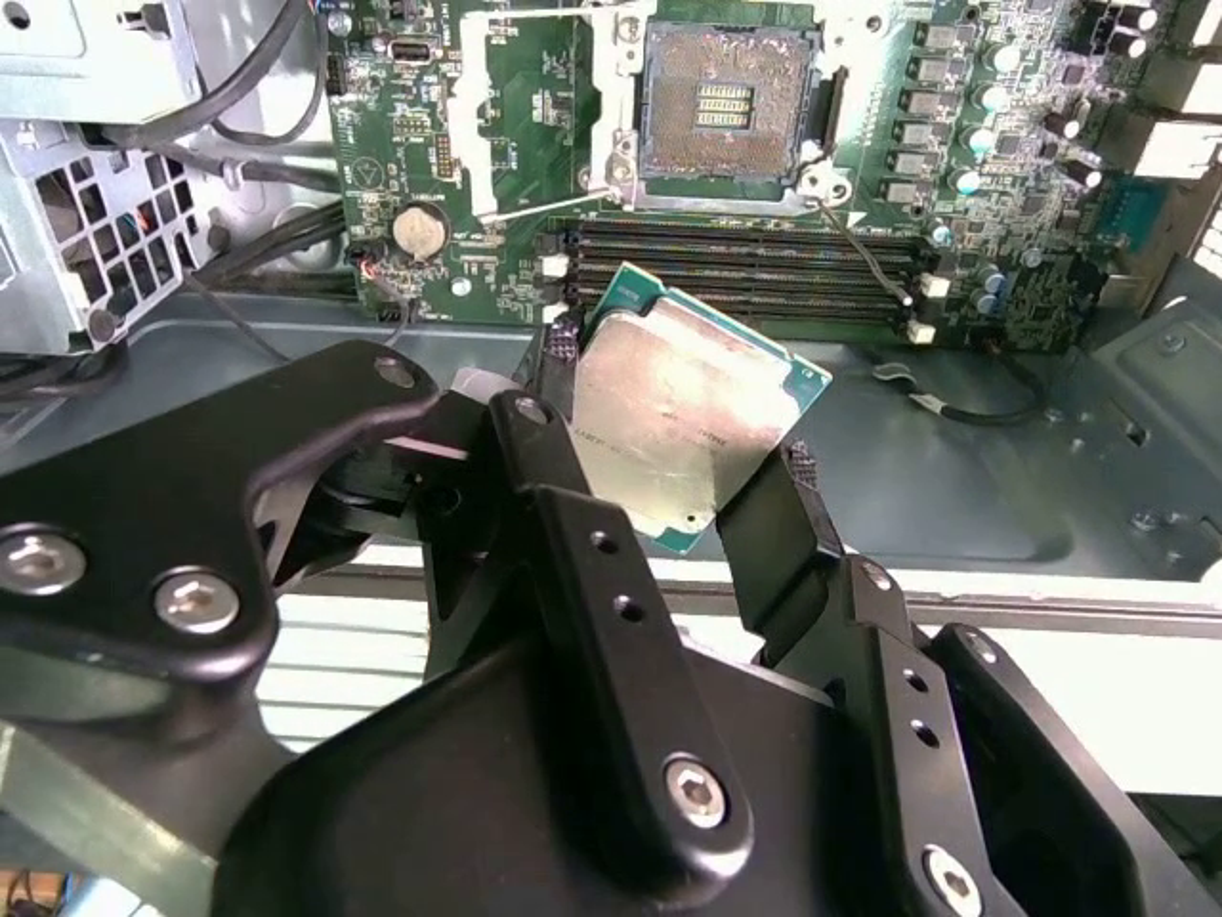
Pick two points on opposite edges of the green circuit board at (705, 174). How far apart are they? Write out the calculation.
Actual span ≈ 29.2 cm
Opposite edges: (342, 174), (1125, 174)
Apparent span = 1125 - 342 = 783 px
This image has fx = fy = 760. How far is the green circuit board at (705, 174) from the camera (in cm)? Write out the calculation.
Depth = focal length · actual span / apparent span = 760 · 29.2 / 783 = 28.3 cm
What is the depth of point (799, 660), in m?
0.12
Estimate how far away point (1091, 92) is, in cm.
26.3
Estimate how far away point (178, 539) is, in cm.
6.7
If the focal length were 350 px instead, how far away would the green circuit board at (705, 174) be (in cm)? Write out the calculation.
Depth = focal length · actual span / apparent span = 350 · 29.2 / 783 = 13.1 cm
